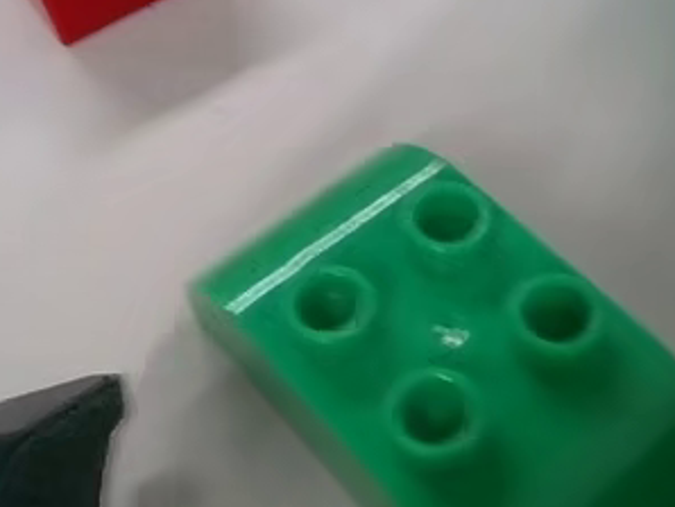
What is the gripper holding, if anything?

Nothing that can be seen

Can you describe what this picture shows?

A green toy brick with round hollow studs lies on a pale surface, with part of something red at the top left and a dark gripper tip at the bottom left.

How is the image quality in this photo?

Slightly blurry and soft

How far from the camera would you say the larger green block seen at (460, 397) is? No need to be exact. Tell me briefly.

Approximately 9cm.

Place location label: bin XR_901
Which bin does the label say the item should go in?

Bin XR_901

